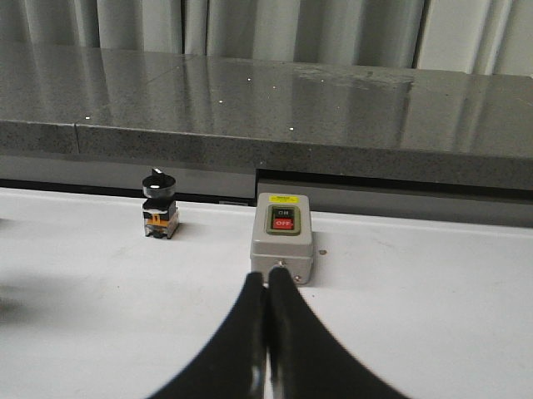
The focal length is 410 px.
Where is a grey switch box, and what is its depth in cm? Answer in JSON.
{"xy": [281, 237], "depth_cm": 38.2}
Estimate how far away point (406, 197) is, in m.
0.515
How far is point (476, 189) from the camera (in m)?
0.505
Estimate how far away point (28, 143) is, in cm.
51.4
